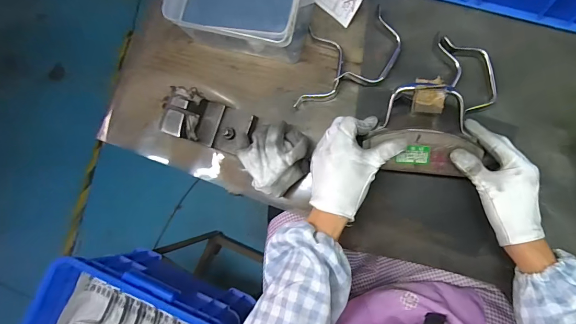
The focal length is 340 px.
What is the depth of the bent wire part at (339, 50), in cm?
48.2
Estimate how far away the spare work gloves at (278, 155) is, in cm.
45.7
